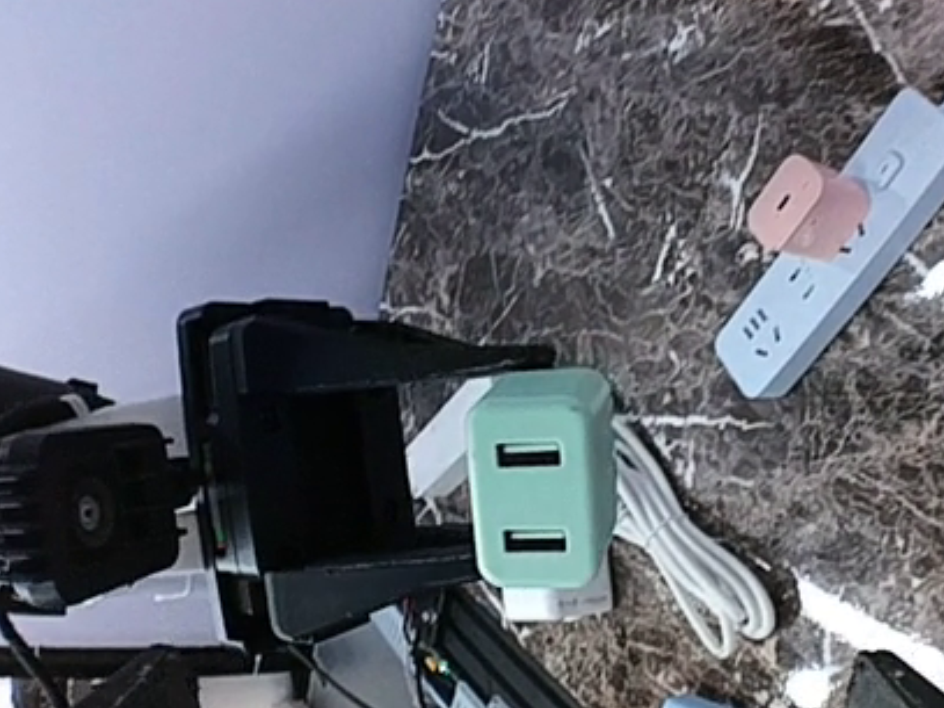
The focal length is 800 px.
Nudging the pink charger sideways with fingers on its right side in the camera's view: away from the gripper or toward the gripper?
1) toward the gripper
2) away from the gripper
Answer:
1
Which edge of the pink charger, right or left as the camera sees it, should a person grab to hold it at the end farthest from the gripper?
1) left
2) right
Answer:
2
